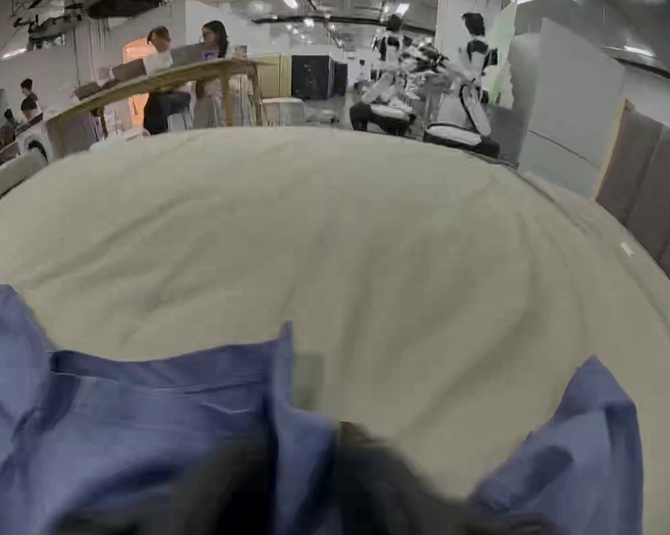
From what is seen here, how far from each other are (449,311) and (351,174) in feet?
0.80

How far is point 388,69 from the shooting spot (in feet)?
8.50

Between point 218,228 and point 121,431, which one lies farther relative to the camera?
point 218,228

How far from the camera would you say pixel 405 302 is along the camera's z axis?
0.17m

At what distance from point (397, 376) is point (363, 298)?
0.184 ft

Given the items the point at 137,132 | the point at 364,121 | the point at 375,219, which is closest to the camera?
the point at 375,219

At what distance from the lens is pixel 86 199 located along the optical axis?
294mm

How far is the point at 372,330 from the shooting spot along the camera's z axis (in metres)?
0.15

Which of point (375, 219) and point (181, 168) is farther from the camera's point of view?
point (181, 168)

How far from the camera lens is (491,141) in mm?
2109

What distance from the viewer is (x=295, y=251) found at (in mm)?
204

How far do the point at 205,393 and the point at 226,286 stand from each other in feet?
0.28

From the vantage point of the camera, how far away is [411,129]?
3105 millimetres

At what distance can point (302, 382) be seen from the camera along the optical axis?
4.10 inches

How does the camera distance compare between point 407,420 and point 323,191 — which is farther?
point 323,191

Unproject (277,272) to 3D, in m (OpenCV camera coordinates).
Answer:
(-0.039, 0.003, 0.183)

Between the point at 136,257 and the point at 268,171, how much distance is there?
0.21 meters

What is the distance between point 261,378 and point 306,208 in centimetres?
19.2

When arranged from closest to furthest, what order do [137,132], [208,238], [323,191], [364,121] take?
1. [208,238]
2. [323,191]
3. [137,132]
4. [364,121]

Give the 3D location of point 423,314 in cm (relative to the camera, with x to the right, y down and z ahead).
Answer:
(5.5, 2.8, 16.4)

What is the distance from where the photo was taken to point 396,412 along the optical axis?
11.3 cm

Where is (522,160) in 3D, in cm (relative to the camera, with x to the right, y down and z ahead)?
(181.9, -108.8, 219.0)

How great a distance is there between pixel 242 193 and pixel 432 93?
348.3 centimetres
